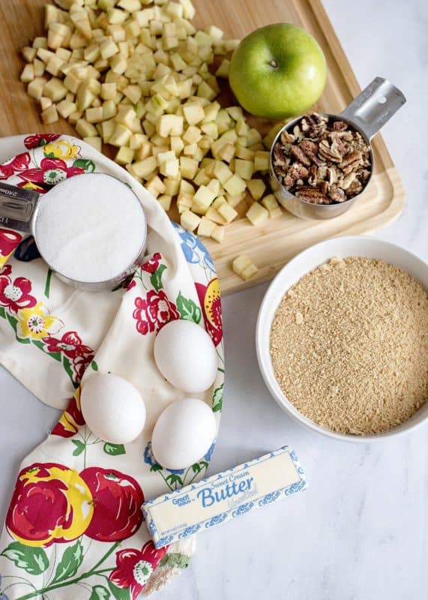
<question>open gripper how much for the metal measuring cup located at x=363, y=124 in centimetres? A rough figure will do. Spell it out.</question>
<answer>seven centimetres</answer>
<question>Could you tell me the width of the white egg located at x=186, y=356 in centimetres? A rough figure will do. Spell it out.</question>
<answer>four centimetres</answer>
<question>Quick check: width of the chopped pecans in centimetres? A rough figure will do. Spell it out.</question>
<answer>seven centimetres</answer>
<question>Could a parallel gripper set to 10 centimetres close around the green apple? (Y/N)</question>
<answer>Y</answer>
<question>Looking at the white granulated sugar, how wide is it in centimetres? A rough figure will do. Spell it out.</question>
<answer>eight centimetres</answer>
<question>What's the z-distance of the blue and white butter packaging from the camera in centimetres? A rough figure will do. Spell it out.</question>
<answer>seventy-two centimetres</answer>
<question>Tell me how long the metal measuring cup located at x=363, y=124 is, end to end. (in centimetres) A rough figure will do. Spell it out.</question>
<answer>thirteen centimetres</answer>
